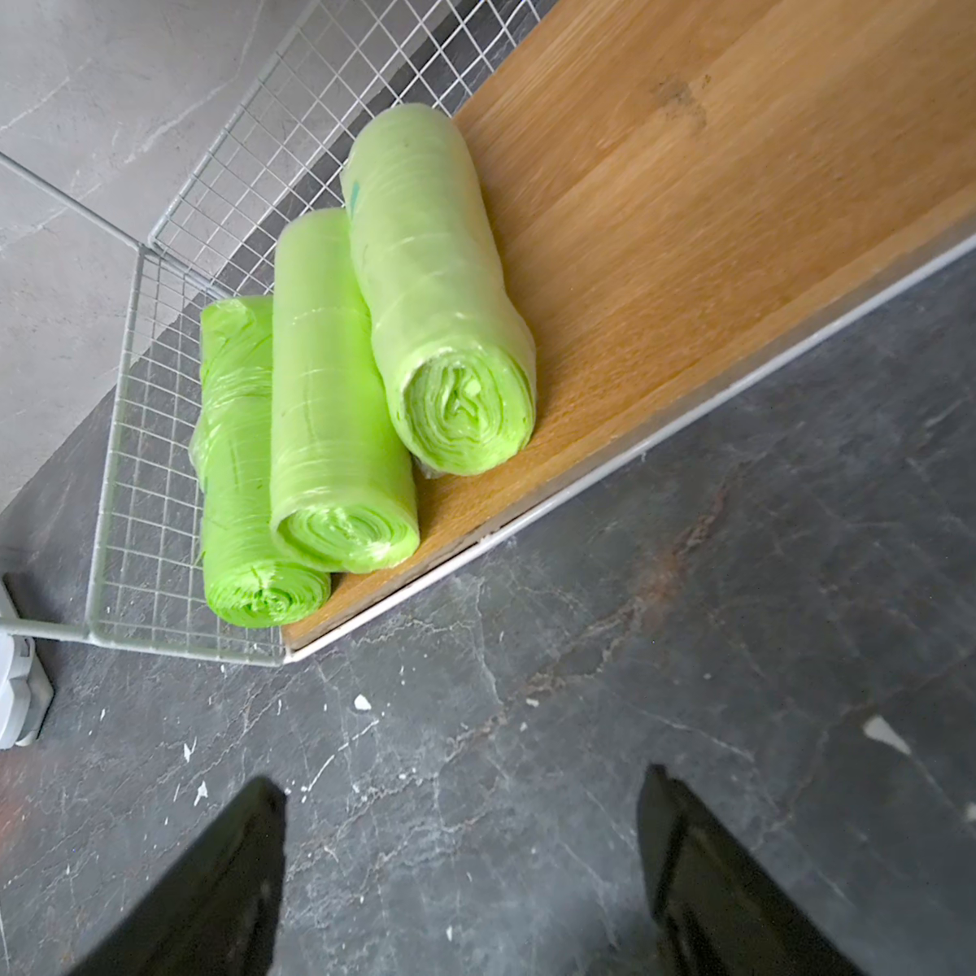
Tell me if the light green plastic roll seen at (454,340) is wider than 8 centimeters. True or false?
false
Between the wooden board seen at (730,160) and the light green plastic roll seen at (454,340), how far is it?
9.7 centimeters
